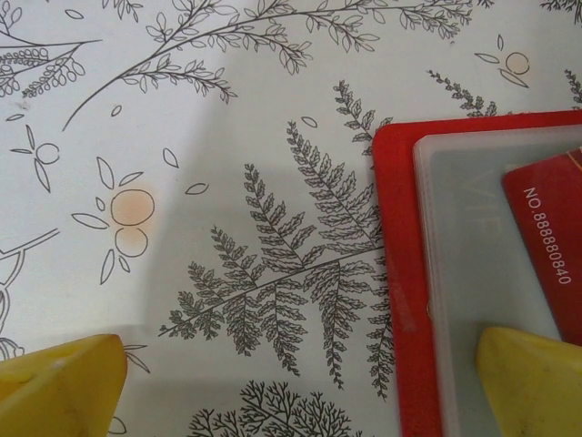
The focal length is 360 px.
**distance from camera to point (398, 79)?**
10.9 cm.

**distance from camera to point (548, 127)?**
10.3 cm.

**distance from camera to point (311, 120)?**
10.7 cm.

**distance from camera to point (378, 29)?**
11.0 cm.

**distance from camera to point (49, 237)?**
10.2 cm.

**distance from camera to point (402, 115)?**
10.8 cm.

